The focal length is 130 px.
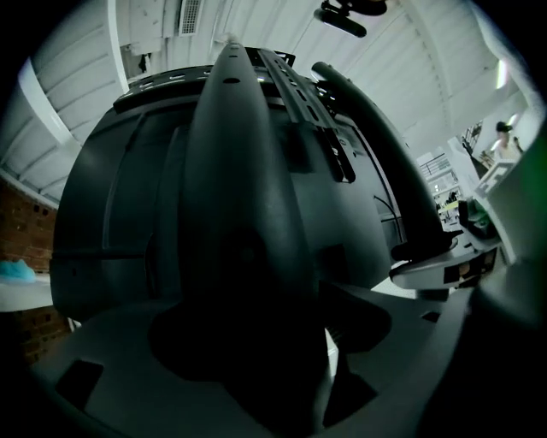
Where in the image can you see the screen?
[112, 214]

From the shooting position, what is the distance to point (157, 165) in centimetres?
14.7

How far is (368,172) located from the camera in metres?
0.272
